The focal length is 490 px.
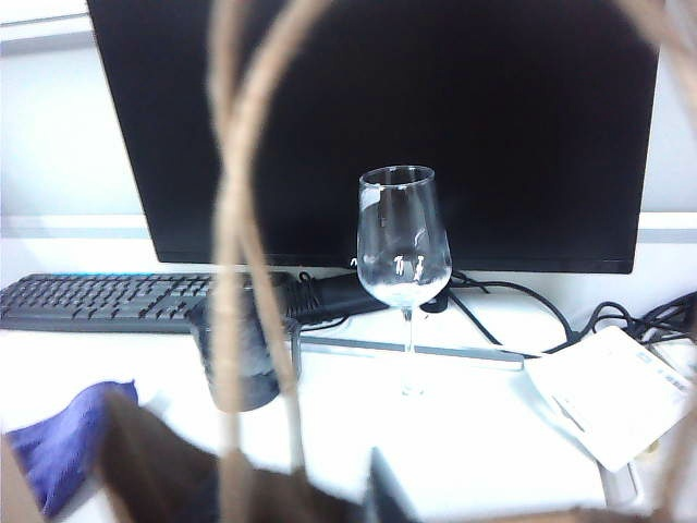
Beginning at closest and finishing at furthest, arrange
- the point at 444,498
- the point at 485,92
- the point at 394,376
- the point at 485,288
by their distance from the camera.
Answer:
the point at 444,498 < the point at 485,92 < the point at 394,376 < the point at 485,288

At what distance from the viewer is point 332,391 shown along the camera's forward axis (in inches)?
19.54

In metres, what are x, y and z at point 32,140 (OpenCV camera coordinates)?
(-0.471, -0.175, 0.726)

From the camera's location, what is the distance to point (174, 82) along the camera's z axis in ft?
1.69

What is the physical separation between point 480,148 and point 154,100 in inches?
13.58

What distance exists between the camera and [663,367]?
49.3cm

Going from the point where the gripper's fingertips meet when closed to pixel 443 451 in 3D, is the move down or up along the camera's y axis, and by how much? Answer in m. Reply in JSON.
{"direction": "down", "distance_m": 0.123}

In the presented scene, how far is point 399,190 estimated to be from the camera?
0.38 metres

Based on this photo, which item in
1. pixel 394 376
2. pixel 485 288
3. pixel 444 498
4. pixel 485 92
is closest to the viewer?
pixel 444 498

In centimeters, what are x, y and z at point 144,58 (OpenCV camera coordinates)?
(-21.7, -20.7, 51.2)

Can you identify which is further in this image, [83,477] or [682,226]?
[682,226]

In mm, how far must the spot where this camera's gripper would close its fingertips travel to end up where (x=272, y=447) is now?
372

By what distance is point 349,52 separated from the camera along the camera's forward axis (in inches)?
17.79

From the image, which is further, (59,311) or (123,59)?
(59,311)

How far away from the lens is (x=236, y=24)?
0.47 metres

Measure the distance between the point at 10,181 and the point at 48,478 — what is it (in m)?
0.56

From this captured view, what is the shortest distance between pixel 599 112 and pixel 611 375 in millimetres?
243

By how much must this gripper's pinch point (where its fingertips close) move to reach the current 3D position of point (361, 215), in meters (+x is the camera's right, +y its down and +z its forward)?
(0.014, -0.074, 0.311)

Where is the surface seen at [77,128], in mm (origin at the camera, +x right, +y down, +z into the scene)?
(-390, -186, 701)

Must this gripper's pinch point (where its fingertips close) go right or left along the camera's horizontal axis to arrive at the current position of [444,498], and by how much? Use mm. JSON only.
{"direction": "right", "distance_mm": 77}

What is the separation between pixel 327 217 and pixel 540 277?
10.97 inches

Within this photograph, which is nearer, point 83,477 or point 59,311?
point 83,477

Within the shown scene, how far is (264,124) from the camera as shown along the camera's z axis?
50.8 cm

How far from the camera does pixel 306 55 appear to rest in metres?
0.46

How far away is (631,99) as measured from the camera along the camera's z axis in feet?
1.33

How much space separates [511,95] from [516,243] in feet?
0.47

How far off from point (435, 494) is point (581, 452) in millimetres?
126
